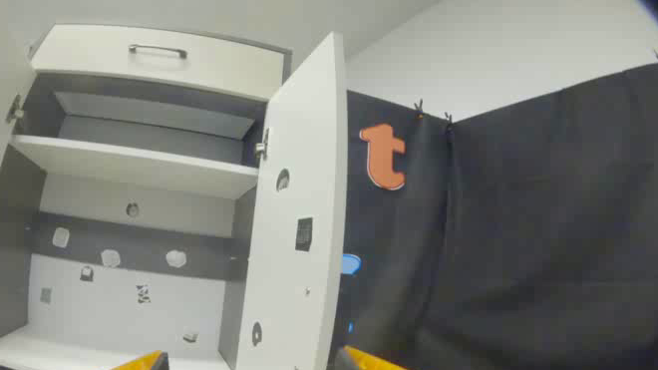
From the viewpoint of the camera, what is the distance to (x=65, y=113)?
0.58m

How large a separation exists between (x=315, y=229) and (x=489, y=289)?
94.6 centimetres

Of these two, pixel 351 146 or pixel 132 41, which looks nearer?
pixel 132 41

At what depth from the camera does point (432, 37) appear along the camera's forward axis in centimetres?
170.4

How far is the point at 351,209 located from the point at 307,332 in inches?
31.74

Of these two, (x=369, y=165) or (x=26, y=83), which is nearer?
(x=26, y=83)

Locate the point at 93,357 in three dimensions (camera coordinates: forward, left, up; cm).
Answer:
(42.1, 45.9, -39.5)

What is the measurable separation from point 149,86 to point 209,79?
119 millimetres

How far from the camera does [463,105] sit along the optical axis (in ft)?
4.62

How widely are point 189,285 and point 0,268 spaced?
46.1 cm

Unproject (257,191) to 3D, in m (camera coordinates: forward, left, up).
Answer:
(0.542, 0.123, -0.013)

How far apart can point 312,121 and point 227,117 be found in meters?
0.37

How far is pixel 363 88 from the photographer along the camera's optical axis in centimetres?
212.3

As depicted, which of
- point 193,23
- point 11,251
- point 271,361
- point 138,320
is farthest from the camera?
point 193,23

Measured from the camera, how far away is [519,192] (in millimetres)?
1014

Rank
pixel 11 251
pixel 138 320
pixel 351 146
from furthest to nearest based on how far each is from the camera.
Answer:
pixel 351 146, pixel 138 320, pixel 11 251

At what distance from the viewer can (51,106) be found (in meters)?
0.48

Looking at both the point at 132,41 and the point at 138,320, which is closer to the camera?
the point at 132,41

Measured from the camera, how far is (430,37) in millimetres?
1719

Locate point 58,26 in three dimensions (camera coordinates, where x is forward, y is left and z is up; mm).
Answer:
(399, 507, 408)

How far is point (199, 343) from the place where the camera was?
66.2 centimetres

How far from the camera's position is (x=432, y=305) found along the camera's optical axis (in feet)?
3.67

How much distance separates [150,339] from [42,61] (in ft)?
2.50
